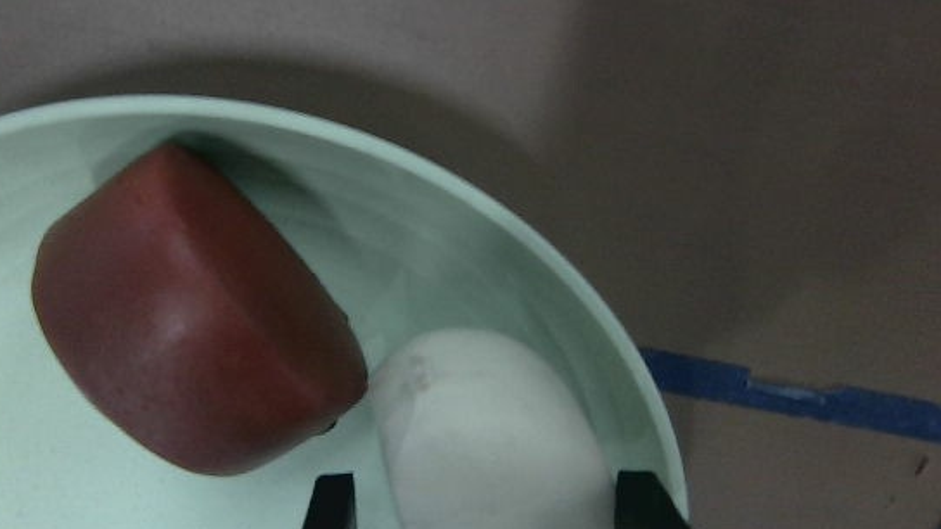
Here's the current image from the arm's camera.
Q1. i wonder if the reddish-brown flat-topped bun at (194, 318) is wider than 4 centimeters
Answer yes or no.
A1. Yes.

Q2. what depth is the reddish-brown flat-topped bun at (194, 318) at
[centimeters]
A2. Somewhere near 13.3 centimeters.

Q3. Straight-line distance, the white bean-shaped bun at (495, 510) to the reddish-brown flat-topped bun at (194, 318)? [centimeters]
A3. Around 6.4 centimeters, point to point.

